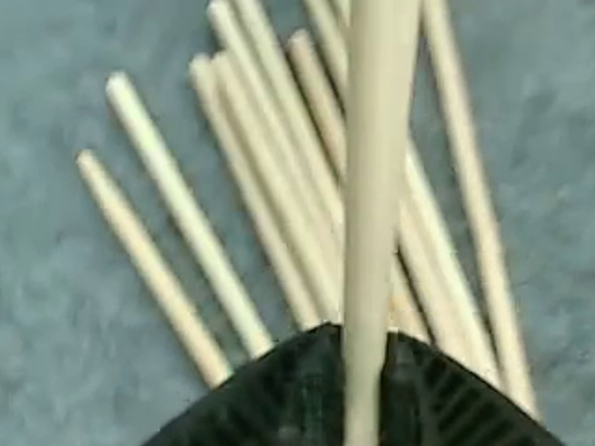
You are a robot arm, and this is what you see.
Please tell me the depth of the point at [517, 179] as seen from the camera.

Roughly 8.2 inches.

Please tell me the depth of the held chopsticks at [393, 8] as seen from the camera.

Roughly 4.2 inches.

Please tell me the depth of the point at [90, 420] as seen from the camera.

Roughly 8.8 inches.

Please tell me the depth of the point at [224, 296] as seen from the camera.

Roughly 8.6 inches.

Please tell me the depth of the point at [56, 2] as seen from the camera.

Roughly 9.5 inches.

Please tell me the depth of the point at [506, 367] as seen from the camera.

Roughly 7.9 inches.

